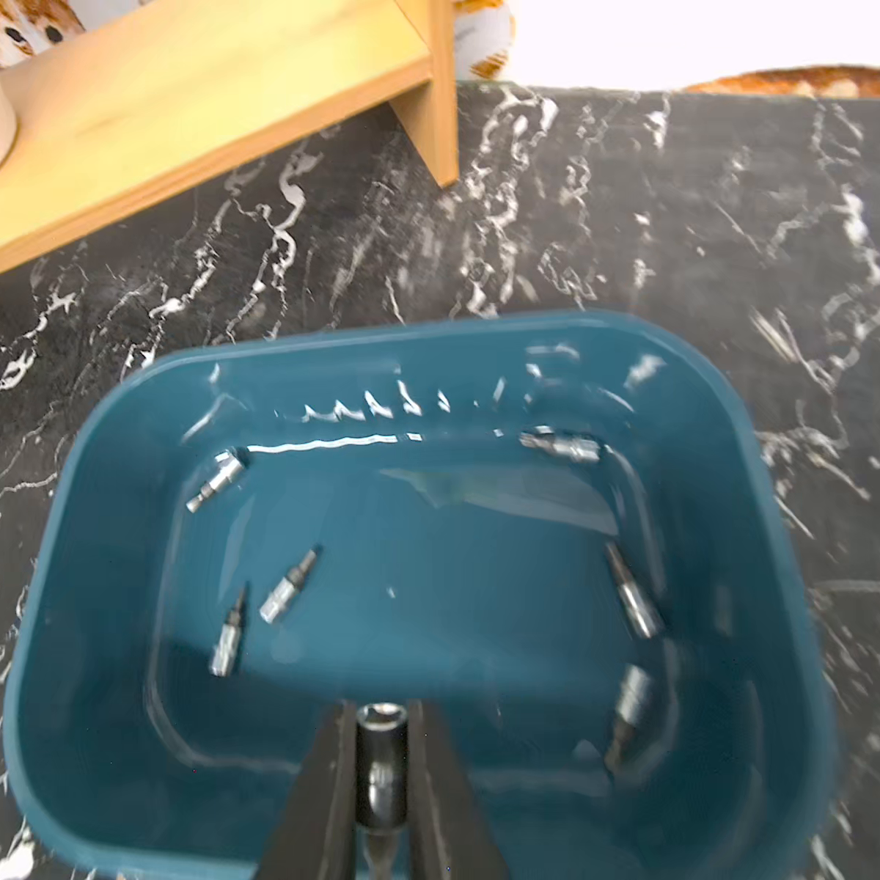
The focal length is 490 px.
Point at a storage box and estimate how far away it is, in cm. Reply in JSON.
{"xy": [119, 494], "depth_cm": 21.6}
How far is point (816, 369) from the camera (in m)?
0.225
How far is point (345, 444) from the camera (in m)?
0.247
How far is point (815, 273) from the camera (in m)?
0.243
